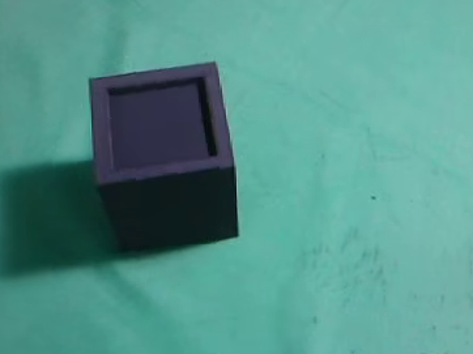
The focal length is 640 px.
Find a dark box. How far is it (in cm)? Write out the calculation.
Pixel: (163, 153)
Edge pixels: (152, 71), (175, 246)
Span in the image = √((175 - 152)² + (246 - 71)²) = 177 px
Physical span ≈ 11.3 cm
Distance = focal length · physical span / span in the image = 640 · 11.3 / 177 = 40.9 cm
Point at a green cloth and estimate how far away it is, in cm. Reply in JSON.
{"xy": [429, 148], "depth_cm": 45.9}
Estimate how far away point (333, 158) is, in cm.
45.9
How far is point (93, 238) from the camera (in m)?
0.437
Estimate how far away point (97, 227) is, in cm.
44.1
